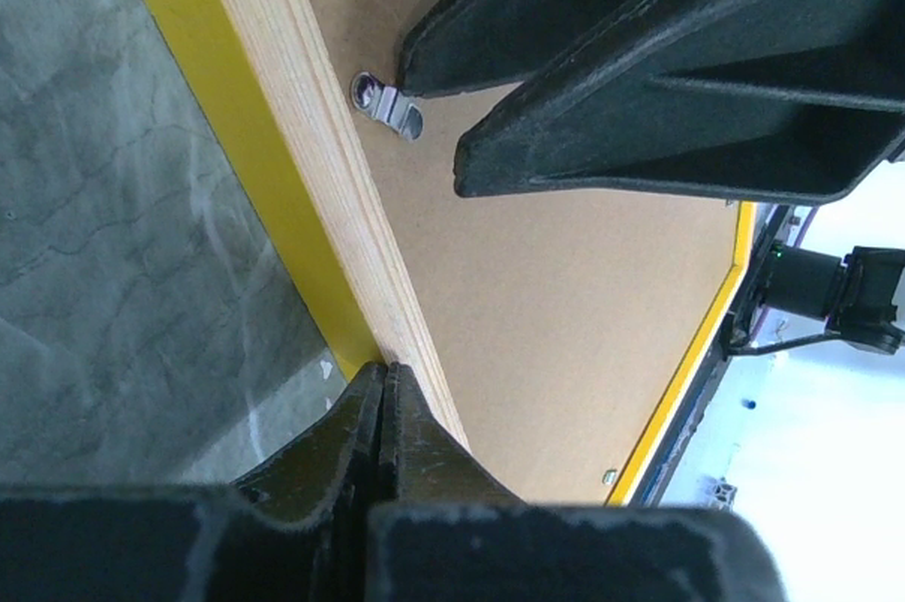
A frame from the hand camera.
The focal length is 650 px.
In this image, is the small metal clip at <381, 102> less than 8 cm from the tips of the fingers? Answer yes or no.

yes

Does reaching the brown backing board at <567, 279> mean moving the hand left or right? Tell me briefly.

Right.

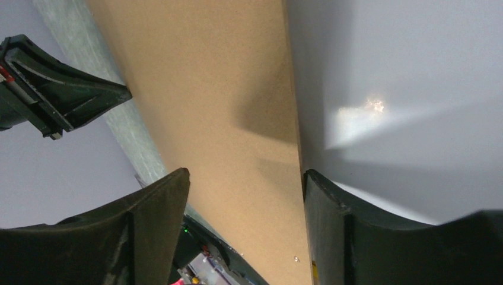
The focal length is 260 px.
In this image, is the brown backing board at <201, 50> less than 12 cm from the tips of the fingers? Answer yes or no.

yes

